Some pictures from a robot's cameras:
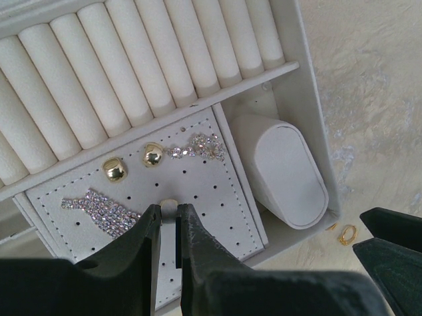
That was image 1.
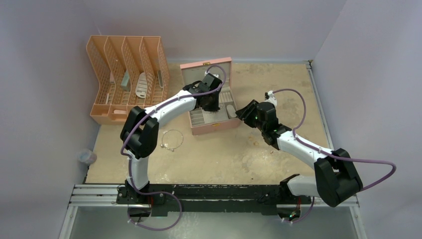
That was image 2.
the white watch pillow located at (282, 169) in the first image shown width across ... 3.8 centimeters.
